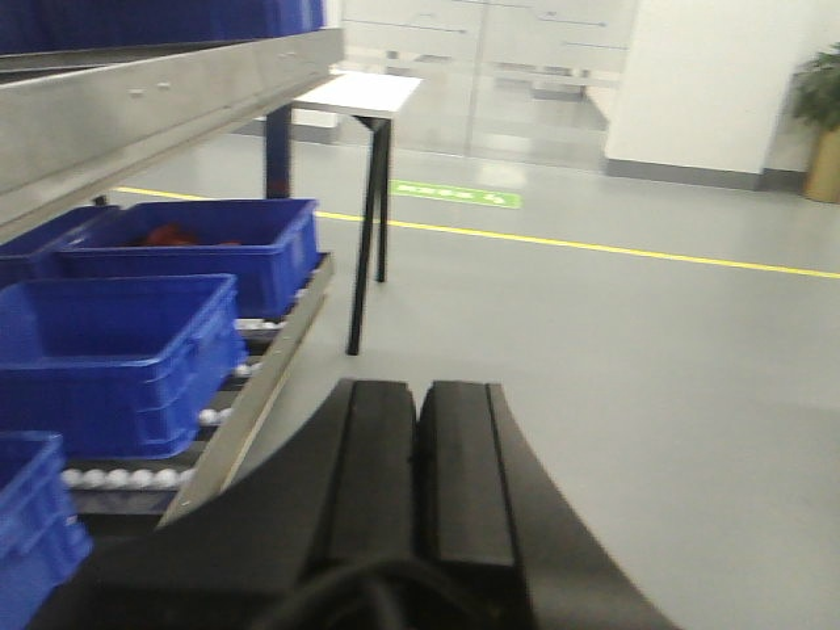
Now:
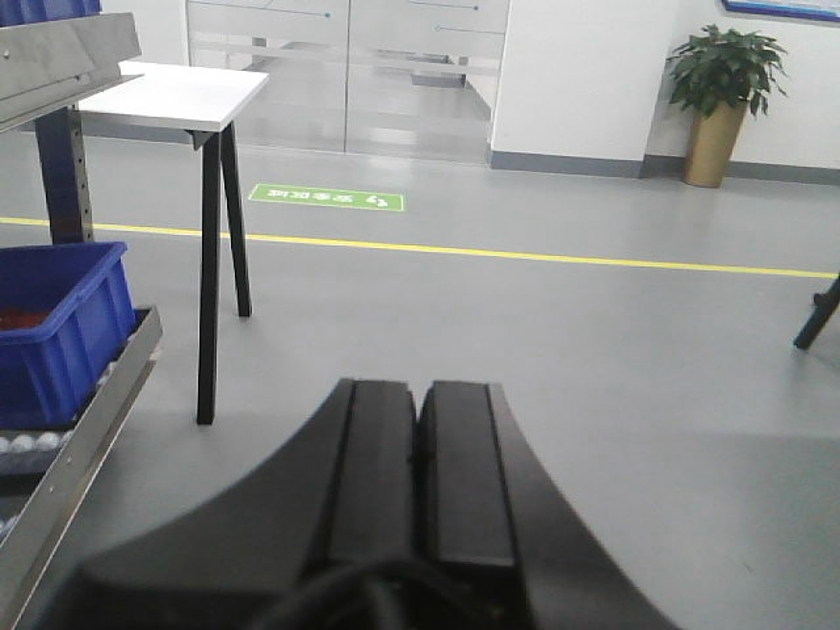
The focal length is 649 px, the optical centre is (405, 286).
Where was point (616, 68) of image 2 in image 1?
[735, 79]
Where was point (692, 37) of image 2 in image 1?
[820, 54]
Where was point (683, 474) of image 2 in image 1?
[770, 478]
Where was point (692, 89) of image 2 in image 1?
[817, 105]
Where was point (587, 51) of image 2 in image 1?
[705, 61]
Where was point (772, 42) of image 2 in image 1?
out of view
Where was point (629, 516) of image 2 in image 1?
[711, 511]
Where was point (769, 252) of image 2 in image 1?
out of view
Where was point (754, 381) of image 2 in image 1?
out of view
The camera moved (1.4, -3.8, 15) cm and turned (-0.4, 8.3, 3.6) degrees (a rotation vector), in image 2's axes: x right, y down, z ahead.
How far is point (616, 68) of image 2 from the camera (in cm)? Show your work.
In image 1: (735, 79)
Lens distortion: small
Without the rotation = (735, 79) rotated by (0.4, -8.3, -3.6) degrees = (612, 70)
Disparity in x = 612 - 616 = -4 px, too small to triangulate
Depth by eye ≈ 414.0 cm
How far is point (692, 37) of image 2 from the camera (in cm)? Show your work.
In image 1: (820, 54)
Lens distortion: small
Without the rotation = (820, 54) rotated by (0.4, -8.3, -3.6) degrees = (685, 45)
Disparity in y = 45 - 37 = 8 px, too small to triangulate
Depth by eye ≈ 424.2 cm
